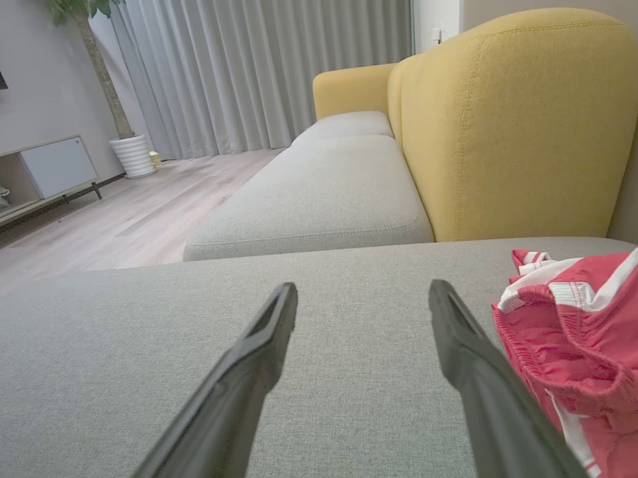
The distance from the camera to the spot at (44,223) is 2.5 metres.
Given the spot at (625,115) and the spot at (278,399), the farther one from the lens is the spot at (625,115).
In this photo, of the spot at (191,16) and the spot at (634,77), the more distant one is the spot at (191,16).
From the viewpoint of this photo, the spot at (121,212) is 2.4 metres away.
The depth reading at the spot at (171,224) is 2.0 metres.
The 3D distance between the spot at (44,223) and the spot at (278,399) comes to 2.9 metres.
